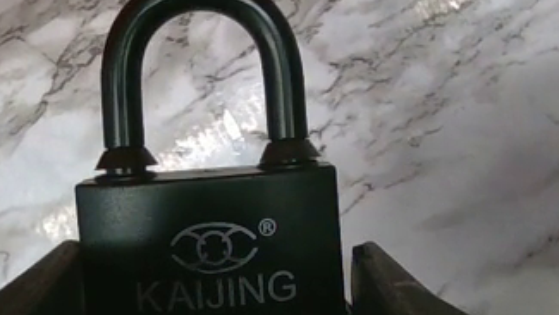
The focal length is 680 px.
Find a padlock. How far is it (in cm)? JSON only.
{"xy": [219, 312], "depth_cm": 13.0}
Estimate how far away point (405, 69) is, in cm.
25.3
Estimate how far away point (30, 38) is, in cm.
27.6
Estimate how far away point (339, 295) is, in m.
0.134
